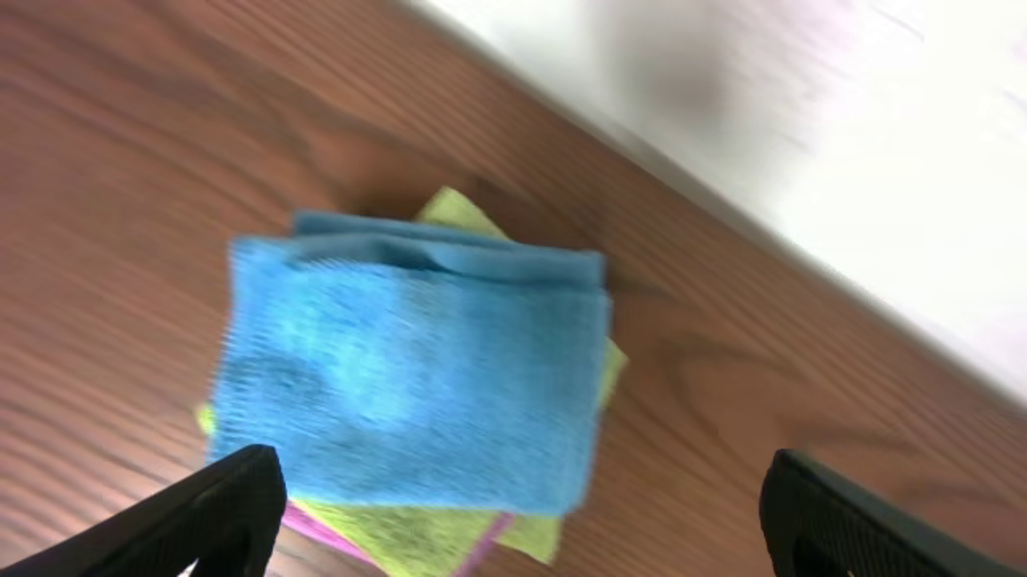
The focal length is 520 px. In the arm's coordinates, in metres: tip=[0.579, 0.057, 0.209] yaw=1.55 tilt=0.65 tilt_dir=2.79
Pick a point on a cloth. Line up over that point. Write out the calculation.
Cloth: at (419, 539)
Going straight down, the gripper lands at: (440, 412)
Offset right in the image ~ -0.006 m
Offset up in the image ~ -0.059 m
Image right, in the arm's axes = (cos(yaw), sin(yaw)) = (cos(1.55), sin(1.55)) = (0.021, 1.000)
Image up, in the arm's axes = (-sin(yaw), cos(yaw)) = (-1.000, 0.021)
Move = offset right * image right + offset up * image up = -0.006 * (0.021, 1.000) + (-0.059) * (-1.000, 0.021) = (0.059, -0.007) m
Target = tip + move = (0.579, 0.057) + (0.059, -0.007) = (0.638, 0.050) m
Length of the move = sqrt(0.059**2 + (-0.007)**2) = 0.059 m
Lined up to begin with (within 0.02 m)? 0.059 >= 0.02, so no
